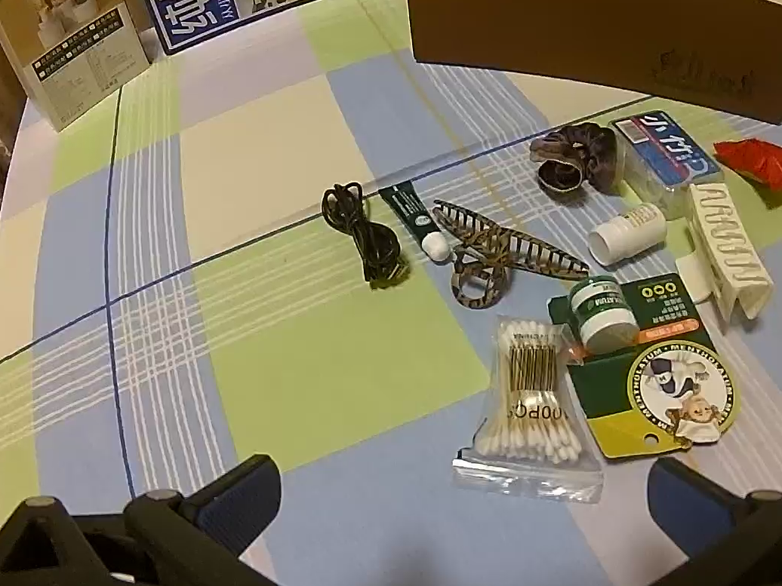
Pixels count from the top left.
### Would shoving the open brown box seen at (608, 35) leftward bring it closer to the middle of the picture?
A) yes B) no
A

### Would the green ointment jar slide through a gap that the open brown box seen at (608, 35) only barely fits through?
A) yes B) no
A

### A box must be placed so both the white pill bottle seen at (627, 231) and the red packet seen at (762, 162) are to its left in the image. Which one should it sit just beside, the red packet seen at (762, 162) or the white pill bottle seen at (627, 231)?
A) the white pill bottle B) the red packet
B

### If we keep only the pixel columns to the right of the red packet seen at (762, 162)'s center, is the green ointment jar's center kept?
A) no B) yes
A

